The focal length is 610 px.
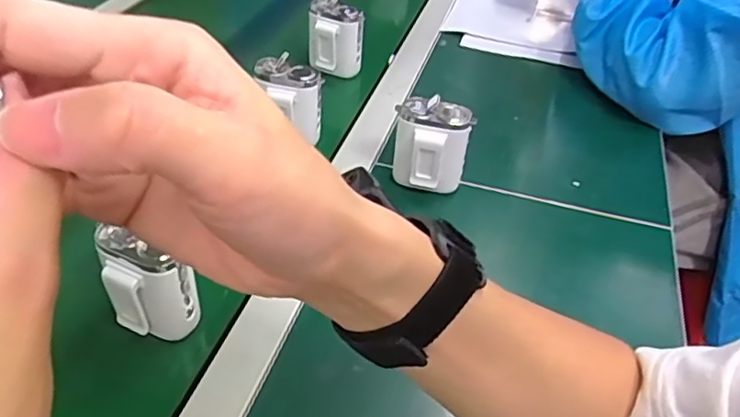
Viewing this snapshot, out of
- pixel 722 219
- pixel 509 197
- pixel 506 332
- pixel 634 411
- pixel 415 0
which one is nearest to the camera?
pixel 506 332

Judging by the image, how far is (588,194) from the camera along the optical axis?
0.617 metres

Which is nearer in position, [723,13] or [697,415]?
[697,415]

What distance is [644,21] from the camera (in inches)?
28.07

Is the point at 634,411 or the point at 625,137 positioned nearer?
the point at 634,411

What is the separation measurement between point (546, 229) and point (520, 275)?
63mm

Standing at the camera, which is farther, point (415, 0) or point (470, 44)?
point (415, 0)

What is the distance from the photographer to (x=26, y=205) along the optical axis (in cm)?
14.4

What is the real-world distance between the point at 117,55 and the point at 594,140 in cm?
62.7

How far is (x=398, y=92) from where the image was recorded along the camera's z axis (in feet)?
2.394

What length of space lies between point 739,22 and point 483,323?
54.0cm

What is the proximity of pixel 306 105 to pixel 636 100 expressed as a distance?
383mm

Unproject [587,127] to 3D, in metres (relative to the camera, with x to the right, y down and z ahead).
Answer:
(0.255, -0.095, 0.719)

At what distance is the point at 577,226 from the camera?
22.91 inches

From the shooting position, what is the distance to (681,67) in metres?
0.672

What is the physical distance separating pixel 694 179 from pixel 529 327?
641 millimetres

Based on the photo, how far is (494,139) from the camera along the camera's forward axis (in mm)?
681

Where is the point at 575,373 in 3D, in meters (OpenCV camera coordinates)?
(0.102, 0.082, 0.300)

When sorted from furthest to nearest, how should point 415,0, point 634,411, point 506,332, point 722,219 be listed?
point 415,0
point 722,219
point 634,411
point 506,332

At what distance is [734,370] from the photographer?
282 millimetres

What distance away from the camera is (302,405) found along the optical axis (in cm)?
39.7

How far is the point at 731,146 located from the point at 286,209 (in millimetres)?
855

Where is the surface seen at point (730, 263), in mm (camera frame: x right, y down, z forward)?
(479, 73, 812)
